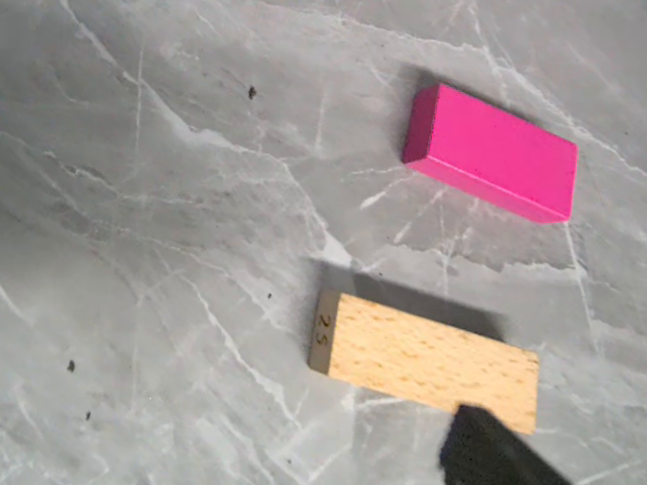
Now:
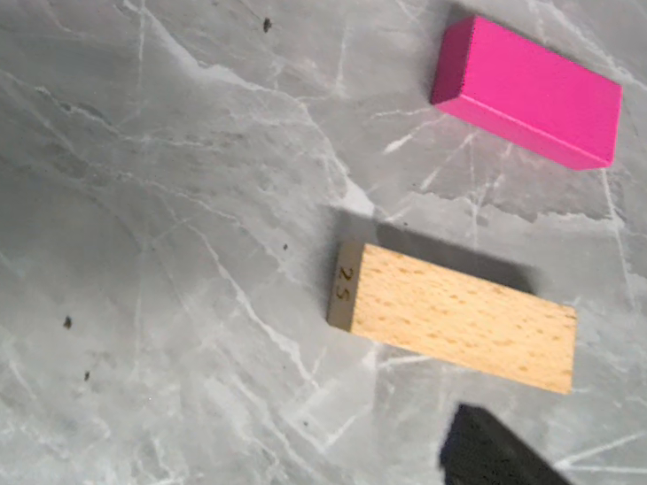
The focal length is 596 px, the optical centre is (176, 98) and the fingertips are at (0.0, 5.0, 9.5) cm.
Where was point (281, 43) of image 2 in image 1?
[265, 109]
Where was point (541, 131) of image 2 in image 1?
[502, 188]
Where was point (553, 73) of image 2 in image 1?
[513, 133]
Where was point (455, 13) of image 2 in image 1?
[423, 80]
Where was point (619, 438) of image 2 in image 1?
[586, 477]
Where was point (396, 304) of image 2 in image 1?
[370, 349]
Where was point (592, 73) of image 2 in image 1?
[549, 134]
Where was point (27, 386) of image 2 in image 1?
[33, 424]
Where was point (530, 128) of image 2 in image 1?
[492, 185]
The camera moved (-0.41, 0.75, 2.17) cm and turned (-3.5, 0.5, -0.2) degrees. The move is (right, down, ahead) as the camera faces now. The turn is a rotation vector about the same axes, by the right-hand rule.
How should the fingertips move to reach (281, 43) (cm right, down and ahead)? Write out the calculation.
Same point in image 1: (265, 109)
Lens distortion: small, but non-square pixels can throw off triangulation
Depth ≈ 19.5 cm
Right of the camera = (x - centre x) * depth / focal length = (281 - 176) * 19.5 / 596 = 3.4 cm
Down from the camera = (y - centre y) * depth / focal length = (43 - 98) * 19.5 / 596 = -1.8 cm
Offset = (right, down, depth) - fingertips = (3.4, -1.8, 19.5) - (0.0, 5.0, 9.5) = (3.4, -6.8, 10.0) cm
Between the fingers? no
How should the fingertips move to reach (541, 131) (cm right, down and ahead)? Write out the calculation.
Same point in image 1: (502, 188)
Lens distortion: small
Without the rotation = (502, 188) rotated by (3.5, -0.5, 0.2) degrees = (493, 152)
Shift in x = 493 - 541 = -48 px
Pixels from centre = 493 - 176 = 317 px
Depth = (focal length * move right - pixels from centre * move ahead) / shift = (596 * (-0.41) - 317 * 2.17) / (-48) = (-244.36 - 687.89) / (-48) = -932.25 / (-48) = 19.4 cm
Right of the camera = (x - centre x) * depth / focal length = (541 - 176) * 19.4 / 596 = 11.9 cm
Down from the camera = (y - centre y) * depth / focal length = (131 - 98) * 19.4 / 596 = 1.1 cm
Offset = (right, down, depth) - fingertips = (11.9, 1.1, 19.4) - (0.0, 5.0, 9.5) = (11.9, -3.9, 9.9) cm
Between the fingers? no
